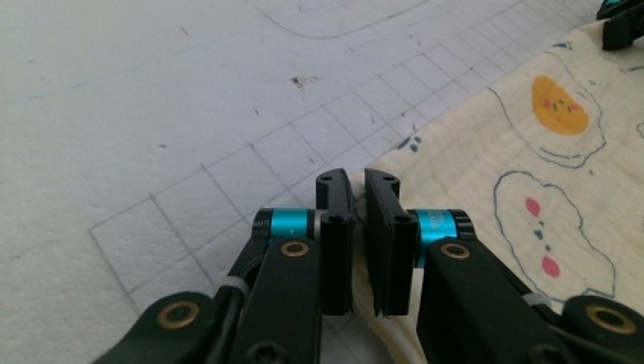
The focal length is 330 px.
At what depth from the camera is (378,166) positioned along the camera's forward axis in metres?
0.118

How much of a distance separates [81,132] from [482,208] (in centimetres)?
15.4

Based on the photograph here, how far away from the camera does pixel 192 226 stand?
0.108 metres

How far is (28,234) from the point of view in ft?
0.314

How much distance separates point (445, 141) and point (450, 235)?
2.87 inches

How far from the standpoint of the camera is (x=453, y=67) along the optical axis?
7.38 inches

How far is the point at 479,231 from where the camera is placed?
0.123 m

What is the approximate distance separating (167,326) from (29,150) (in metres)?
0.097

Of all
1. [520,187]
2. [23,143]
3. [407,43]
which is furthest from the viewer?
[407,43]

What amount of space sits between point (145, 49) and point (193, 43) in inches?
0.82

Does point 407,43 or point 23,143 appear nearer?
point 23,143

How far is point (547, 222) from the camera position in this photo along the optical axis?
14.0 cm

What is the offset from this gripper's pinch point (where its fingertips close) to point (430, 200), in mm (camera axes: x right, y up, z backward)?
(32, 0, -13)

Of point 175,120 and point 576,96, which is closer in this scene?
point 175,120

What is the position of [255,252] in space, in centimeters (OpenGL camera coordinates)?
(-1.6, -1.7, -7.8)

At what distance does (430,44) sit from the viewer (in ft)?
0.638

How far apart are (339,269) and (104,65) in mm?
126

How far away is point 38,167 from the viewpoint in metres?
0.106

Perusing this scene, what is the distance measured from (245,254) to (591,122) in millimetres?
219

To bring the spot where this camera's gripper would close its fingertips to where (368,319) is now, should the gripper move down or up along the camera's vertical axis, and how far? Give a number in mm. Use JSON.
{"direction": "down", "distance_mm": 30}

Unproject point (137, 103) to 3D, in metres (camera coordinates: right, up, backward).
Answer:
(-0.072, 0.030, -0.127)

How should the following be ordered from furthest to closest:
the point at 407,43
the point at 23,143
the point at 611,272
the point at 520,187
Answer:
1. the point at 407,43
2. the point at 520,187
3. the point at 611,272
4. the point at 23,143

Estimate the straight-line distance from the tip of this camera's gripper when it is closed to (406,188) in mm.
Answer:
24

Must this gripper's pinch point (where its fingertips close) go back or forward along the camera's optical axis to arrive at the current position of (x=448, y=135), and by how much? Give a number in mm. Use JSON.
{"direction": "forward", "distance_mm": 31}

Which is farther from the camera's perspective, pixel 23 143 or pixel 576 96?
pixel 576 96

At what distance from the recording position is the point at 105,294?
9.2cm

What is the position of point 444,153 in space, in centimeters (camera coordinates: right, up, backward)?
(5.2, 1.2, -13.9)
